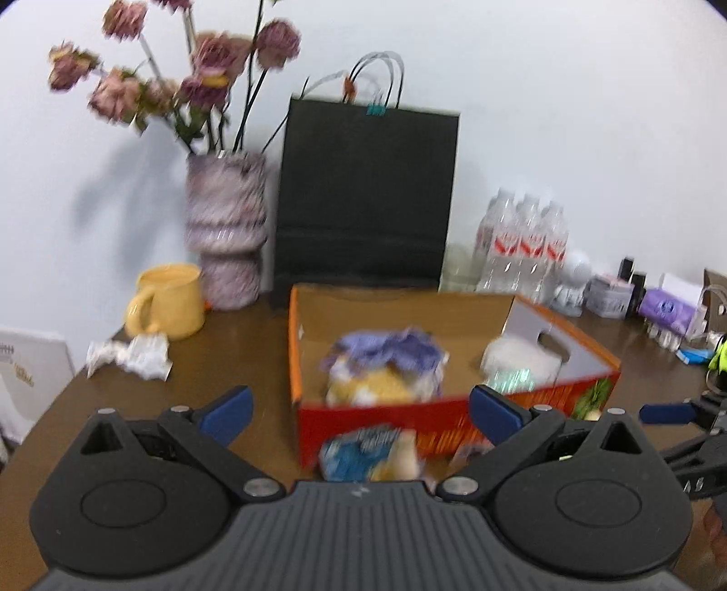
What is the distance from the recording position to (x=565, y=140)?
0.567 meters

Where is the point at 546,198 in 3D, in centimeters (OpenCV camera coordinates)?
(38.7, -22.4, 61.4)

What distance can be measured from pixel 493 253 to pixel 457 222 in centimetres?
9.1

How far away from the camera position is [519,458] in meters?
0.068

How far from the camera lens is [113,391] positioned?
28.5 cm

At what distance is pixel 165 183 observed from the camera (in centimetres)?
52.2

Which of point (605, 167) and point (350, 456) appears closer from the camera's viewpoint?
point (350, 456)

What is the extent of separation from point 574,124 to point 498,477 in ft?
2.565

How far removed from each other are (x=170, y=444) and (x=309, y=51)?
0.618m

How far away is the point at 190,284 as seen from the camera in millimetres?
404

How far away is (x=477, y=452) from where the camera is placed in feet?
0.834

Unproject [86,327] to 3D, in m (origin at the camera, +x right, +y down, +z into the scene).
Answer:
(-0.639, 0.051, 0.594)

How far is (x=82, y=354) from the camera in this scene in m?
0.617

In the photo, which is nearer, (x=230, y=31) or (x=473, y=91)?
(x=230, y=31)

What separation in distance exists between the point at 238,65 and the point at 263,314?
360 mm

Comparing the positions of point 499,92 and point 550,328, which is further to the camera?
point 499,92

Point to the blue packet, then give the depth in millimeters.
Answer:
(364, 455), 208 millimeters

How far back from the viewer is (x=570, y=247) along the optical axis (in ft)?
2.174
